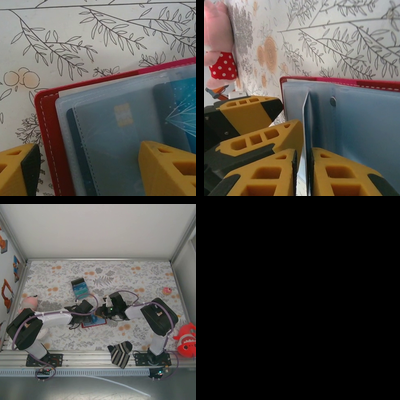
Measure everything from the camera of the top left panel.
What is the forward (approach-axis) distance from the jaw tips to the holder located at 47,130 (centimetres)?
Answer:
0.6cm
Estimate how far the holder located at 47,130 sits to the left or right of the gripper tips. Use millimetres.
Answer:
21mm left
